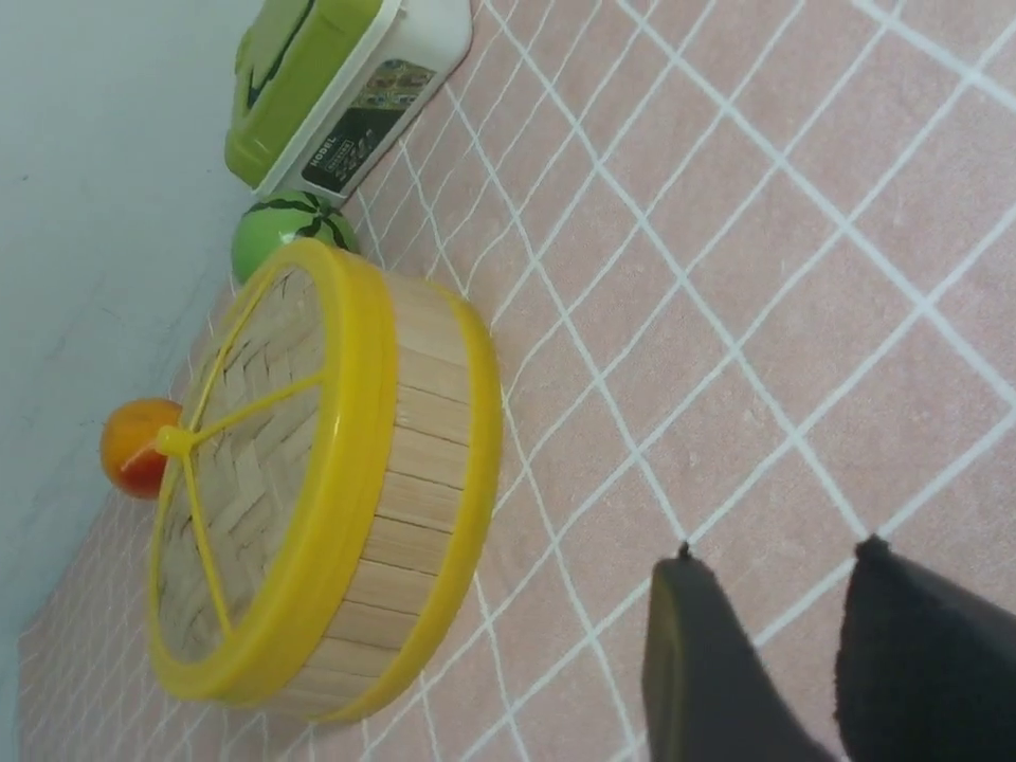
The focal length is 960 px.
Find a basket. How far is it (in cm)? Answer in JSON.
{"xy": [332, 446], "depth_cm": 36.6}
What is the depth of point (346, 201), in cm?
65.1
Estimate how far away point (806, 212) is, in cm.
29.2
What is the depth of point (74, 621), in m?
0.992
